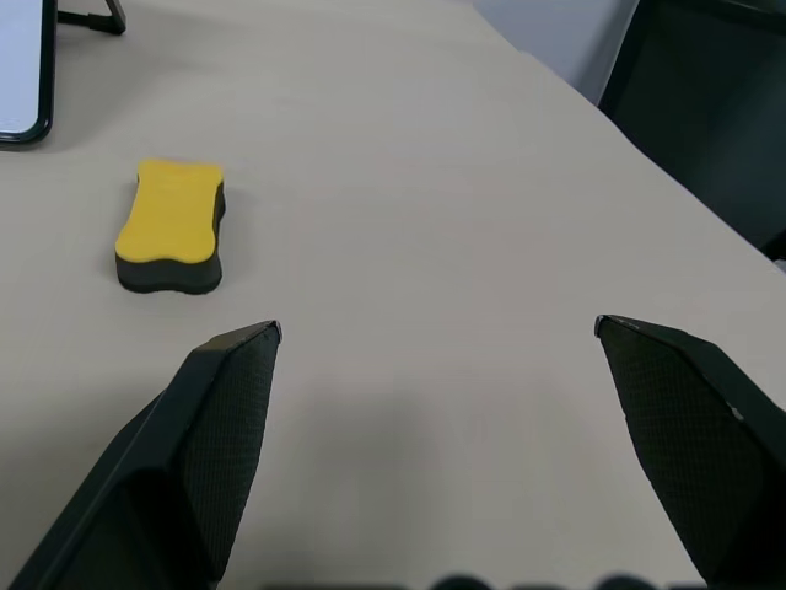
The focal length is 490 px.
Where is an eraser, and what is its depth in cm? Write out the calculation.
Location: (170, 224)
Edges: (124, 224), (218, 230)
Size in pixels = sqrt((218 - 124)^2 + (230 - 224)^2) = 94 px
True size ≈ 3.4 cm
Distance = focal length * true size / size in pixels = 490 * 3.4 / 94 = 17.7 cm
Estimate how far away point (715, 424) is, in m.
0.067
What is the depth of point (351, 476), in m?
0.138
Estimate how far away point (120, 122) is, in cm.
25.3
